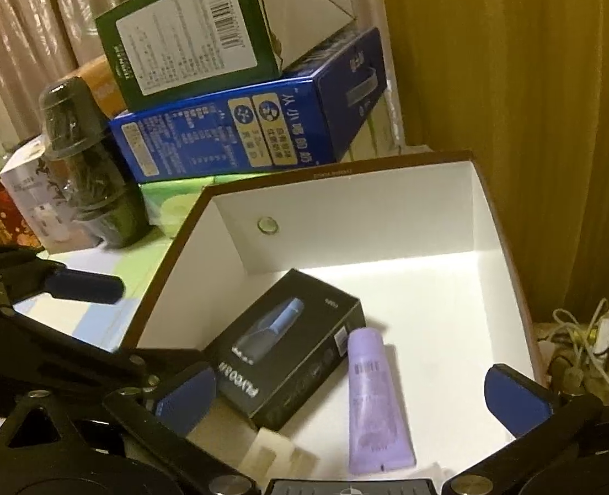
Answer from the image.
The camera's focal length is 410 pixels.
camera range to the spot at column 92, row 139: 0.46 metres
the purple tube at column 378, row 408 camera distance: 0.28 metres
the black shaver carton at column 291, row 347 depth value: 0.31 metres
